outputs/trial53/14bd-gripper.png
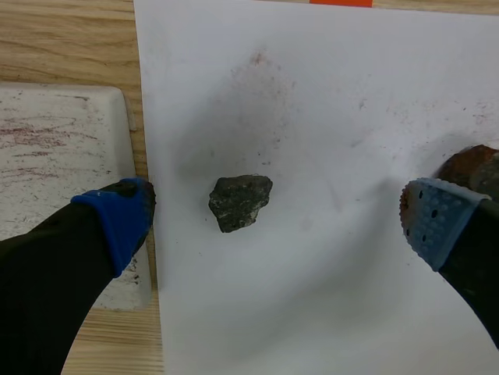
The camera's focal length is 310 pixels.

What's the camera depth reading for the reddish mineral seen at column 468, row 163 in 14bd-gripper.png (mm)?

107 millimetres.

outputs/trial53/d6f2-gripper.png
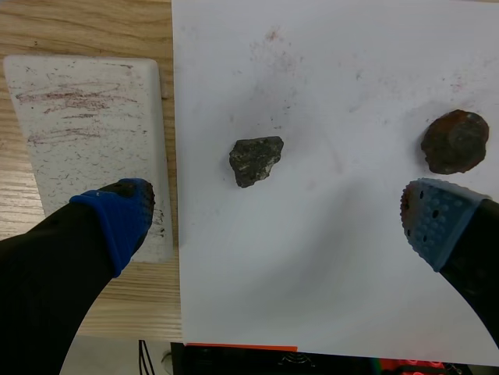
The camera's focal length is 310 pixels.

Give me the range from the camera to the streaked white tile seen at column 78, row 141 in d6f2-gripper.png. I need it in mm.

134 millimetres.

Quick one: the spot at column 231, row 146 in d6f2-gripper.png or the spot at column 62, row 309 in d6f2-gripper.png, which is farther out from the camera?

The spot at column 231, row 146 in d6f2-gripper.png.

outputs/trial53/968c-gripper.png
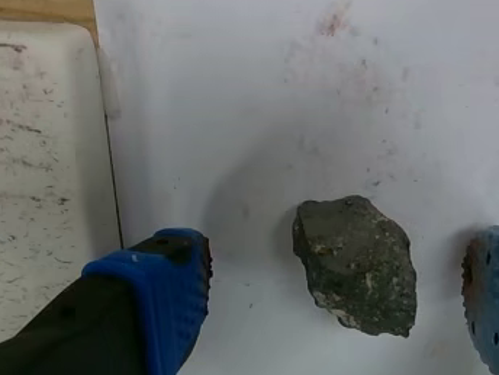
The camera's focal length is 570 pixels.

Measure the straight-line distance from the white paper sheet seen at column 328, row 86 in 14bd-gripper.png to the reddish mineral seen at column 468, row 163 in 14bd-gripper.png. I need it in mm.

56 millimetres.

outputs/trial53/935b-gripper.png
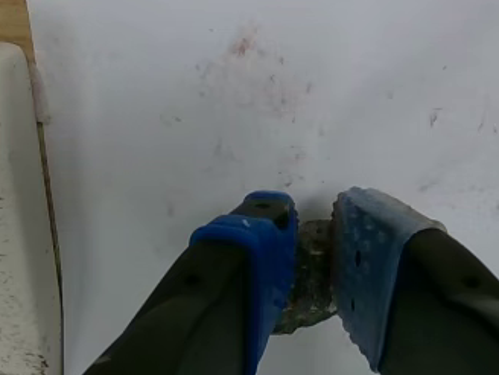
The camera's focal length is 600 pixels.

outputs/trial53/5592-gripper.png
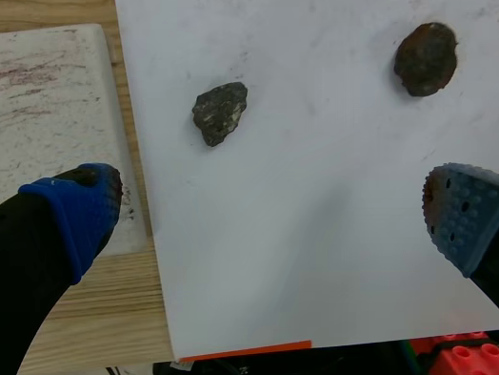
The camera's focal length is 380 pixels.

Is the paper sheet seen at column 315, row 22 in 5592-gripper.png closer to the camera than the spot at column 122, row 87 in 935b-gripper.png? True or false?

False.

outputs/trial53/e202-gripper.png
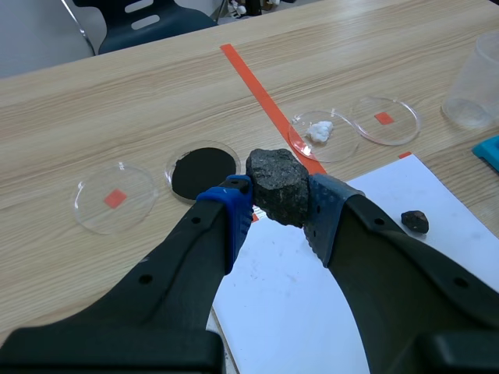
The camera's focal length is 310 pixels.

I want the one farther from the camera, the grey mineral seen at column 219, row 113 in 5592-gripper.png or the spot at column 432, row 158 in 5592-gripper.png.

The spot at column 432, row 158 in 5592-gripper.png.

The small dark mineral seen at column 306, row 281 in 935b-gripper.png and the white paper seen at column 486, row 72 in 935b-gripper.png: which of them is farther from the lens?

The small dark mineral.

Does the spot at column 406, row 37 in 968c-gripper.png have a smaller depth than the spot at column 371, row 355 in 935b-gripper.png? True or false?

True.

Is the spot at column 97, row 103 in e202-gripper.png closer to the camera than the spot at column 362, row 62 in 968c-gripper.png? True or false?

False.

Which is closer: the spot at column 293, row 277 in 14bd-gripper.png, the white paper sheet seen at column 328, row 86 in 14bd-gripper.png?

The white paper sheet seen at column 328, row 86 in 14bd-gripper.png.

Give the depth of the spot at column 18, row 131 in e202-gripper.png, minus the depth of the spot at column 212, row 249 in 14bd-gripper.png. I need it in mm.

263 millimetres.

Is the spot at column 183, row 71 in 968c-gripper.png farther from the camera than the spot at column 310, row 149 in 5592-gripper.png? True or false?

False.

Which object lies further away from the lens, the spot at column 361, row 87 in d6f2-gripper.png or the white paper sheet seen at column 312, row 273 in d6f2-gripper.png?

The white paper sheet seen at column 312, row 273 in d6f2-gripper.png.

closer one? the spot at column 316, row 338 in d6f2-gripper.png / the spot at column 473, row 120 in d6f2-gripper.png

The spot at column 473, row 120 in d6f2-gripper.png.

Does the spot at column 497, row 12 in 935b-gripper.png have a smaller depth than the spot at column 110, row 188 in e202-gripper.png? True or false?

True.

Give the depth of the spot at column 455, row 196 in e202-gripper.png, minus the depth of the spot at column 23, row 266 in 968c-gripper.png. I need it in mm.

235 millimetres.

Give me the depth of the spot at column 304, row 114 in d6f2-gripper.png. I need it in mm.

138 millimetres.

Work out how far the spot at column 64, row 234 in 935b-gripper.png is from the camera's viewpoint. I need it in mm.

135 millimetres.

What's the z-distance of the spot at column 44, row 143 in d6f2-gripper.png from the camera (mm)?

135 millimetres.

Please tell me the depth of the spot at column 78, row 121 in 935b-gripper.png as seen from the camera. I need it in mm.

125 millimetres.

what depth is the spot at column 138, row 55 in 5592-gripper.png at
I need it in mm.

154 millimetres.

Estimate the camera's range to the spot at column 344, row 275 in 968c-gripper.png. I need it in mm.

100 millimetres.

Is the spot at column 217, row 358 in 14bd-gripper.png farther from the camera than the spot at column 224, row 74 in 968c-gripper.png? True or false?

True.

